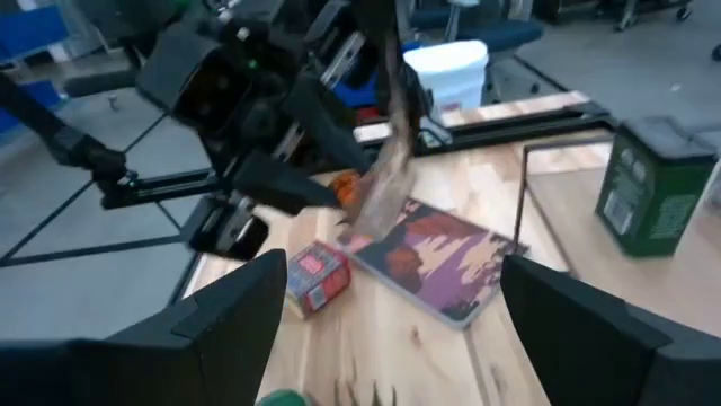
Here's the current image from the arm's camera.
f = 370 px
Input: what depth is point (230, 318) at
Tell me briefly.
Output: 69 mm from the camera.
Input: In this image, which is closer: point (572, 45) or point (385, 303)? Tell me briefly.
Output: Point (385, 303), it seems.
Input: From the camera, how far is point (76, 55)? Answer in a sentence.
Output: The depth is 4123 mm.
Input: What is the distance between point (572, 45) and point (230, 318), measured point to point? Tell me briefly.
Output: ~4000 mm
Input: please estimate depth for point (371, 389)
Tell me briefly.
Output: Depth: 358 mm.
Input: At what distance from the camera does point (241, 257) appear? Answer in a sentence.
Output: I'd estimate 263 mm.
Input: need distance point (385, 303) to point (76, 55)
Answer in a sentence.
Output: It comes to 5276 mm.
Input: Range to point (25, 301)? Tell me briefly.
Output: 1703 mm, roughly.
